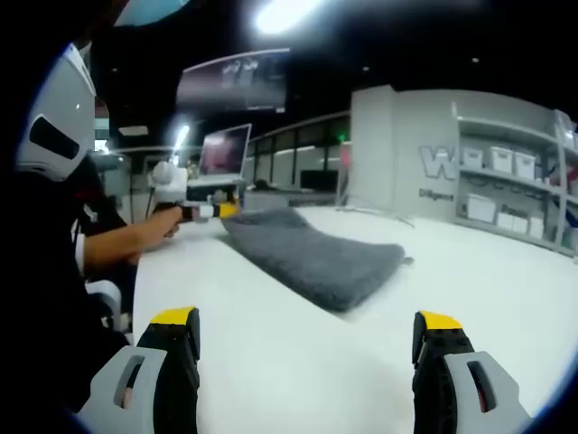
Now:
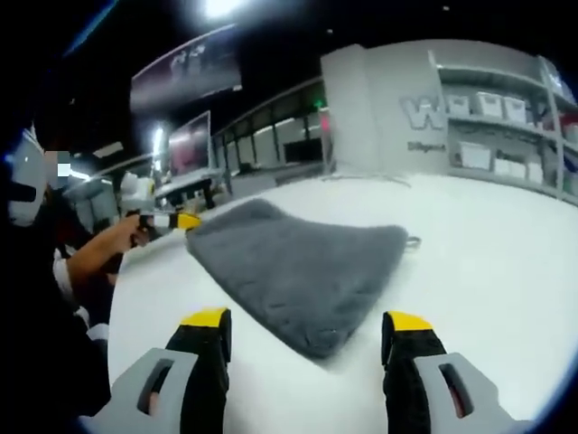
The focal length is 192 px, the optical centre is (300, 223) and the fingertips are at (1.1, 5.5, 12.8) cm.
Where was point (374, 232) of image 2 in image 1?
[379, 247]
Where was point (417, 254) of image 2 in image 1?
[411, 270]
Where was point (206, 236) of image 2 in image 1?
[244, 225]
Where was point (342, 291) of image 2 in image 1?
[354, 275]
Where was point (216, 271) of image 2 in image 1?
[255, 252]
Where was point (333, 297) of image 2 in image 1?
[348, 277]
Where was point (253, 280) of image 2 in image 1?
[288, 260]
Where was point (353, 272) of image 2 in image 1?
[364, 265]
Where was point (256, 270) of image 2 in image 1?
[289, 255]
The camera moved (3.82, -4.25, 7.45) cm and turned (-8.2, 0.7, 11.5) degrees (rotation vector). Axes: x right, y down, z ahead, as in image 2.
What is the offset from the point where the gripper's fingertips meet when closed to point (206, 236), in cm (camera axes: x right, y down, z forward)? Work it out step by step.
Match in image 1: (244, 225)
Lens distortion: too large to triangulate
Depth: about 29.2 cm
Right of the camera: about -15.7 cm
Down from the camera: about 2.1 cm
From the fingertips = (right, down, depth) - fingertips = (-15.7, 2.1, 29.2) - (1.1, 5.5, 12.8) = (-16.8, -3.4, 16.4) cm
Between the fingers? no
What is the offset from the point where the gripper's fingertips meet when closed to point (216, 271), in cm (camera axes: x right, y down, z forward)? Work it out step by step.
Match in image 1: (255, 252)
Lens distortion: too large to triangulate
Depth: about 22.1 cm
Right of the camera: about -10.7 cm
Down from the camera: about 6.1 cm
From the fingertips = (right, down, depth) - fingertips = (-10.7, 6.1, 22.1) - (1.1, 5.5, 12.8) = (-11.8, 0.6, 9.3) cm
Between the fingers? no
